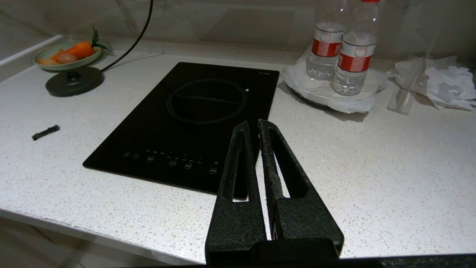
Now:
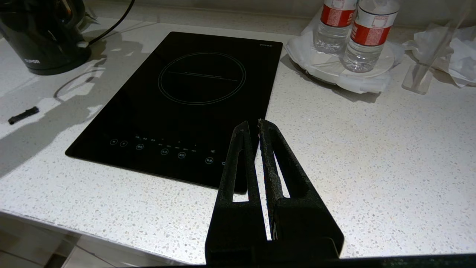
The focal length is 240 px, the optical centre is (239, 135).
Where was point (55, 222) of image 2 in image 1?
[72, 224]
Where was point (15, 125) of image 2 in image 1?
[38, 141]
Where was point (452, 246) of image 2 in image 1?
[435, 246]
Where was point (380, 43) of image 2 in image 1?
[364, 69]
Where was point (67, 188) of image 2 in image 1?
[83, 194]
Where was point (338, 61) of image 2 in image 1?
[329, 86]
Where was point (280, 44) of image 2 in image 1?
[277, 72]
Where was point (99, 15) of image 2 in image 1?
[115, 48]
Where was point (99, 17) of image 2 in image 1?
[115, 50]
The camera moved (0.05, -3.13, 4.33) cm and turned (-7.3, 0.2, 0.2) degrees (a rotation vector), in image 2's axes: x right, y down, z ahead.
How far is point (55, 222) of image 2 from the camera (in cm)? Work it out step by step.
Match in image 1: (72, 224)
Lens distortion: small
With the camera's turn undone = (72, 224) rotated by (7.3, -0.2, -0.2) degrees = (77, 191)
Parallax in y = 191 - 222 = -31 px
Pixels from centre = 191 - 135 = 56 px
Depth = (focal length · move down - pixels from centre · move ahead) / parallax = (240 · (-3.13) - 56 · 4.33) / (-31) = (-751.2 - 242.48) / (-31) = -993.68 / (-31) = 32.1 cm
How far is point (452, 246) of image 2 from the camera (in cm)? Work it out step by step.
Match in image 1: (435, 246)
Lens distortion: small
With the camera's turn undone = (435, 246) rotated by (7.3, -0.2, -0.2) degrees = (425, 210)
Parallax in y = 210 - 246 = -36 px
Pixels from centre = 210 - 135 = 75 px
Depth = (focal length · move down - pixels from centre · move ahead) / parallax = (240 · (-3.13) - 75 · 4.33) / (-36) = (-751.2 - 324.75) / (-36) = -1075.95 / (-36) = 29.9 cm
